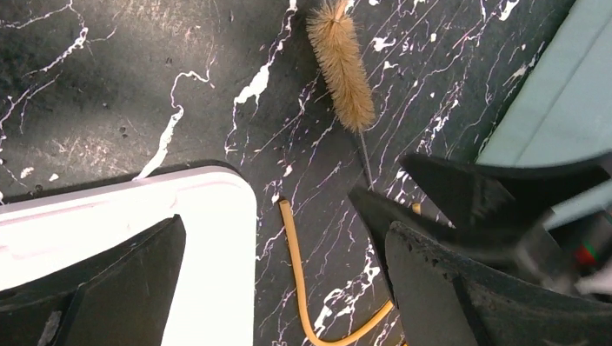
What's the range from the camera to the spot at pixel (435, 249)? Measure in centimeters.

roughly 11.0 centimeters

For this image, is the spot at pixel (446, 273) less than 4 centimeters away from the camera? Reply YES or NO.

NO

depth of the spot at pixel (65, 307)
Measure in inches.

roughly 2.7 inches

